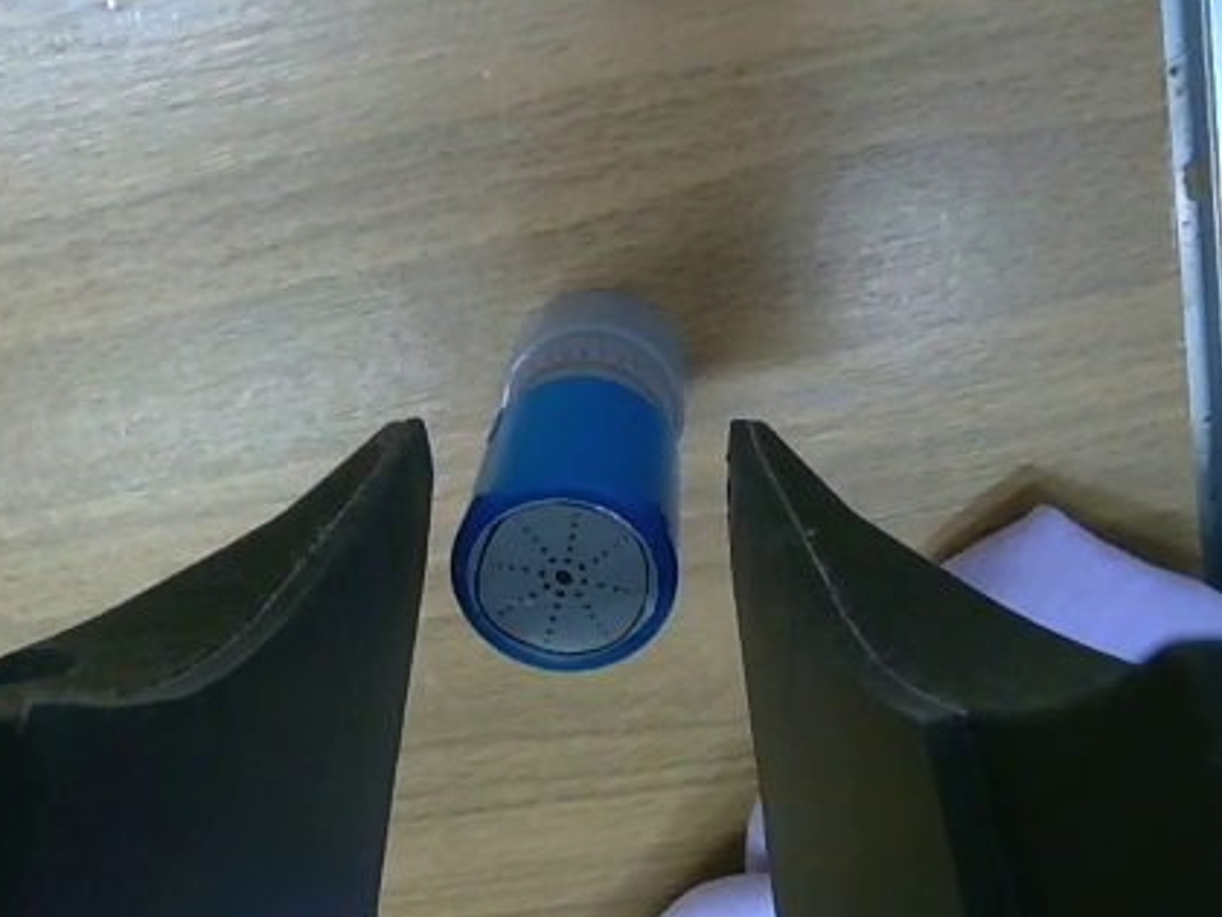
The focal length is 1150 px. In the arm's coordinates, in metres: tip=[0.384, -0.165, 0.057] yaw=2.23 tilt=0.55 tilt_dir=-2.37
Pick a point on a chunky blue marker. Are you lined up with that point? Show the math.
Chunky blue marker: pixel (565, 554)
Spot straight below the gripper: (575, 448)
Gap right in the picture ≈ 0.001 m
Gap up in the picture ≈ -0.006 m
Picture right, in the arm's axes = (cos(yaw), sin(yaw)) = (cos(2.23), sin(2.23)) = (-0.612, 0.790)
Picture up, in the arm's axes = (-sin(yaw), cos(yaw)) = (-0.790, -0.612)
Move = gap right × picture right + gap up × picture up = 0.001 × (-0.612, 0.790) + (-0.006) × (-0.790, -0.612) = (0.004, 0.004) m
Goal = tip + move = (0.384, -0.165) + (0.004, 0.004) = (0.388, -0.161) m
Length of the move = √(0.004² + 0.004²) = 0.006 m
Lined up (within 0.02 m)? 0.006 < 0.02, so yes
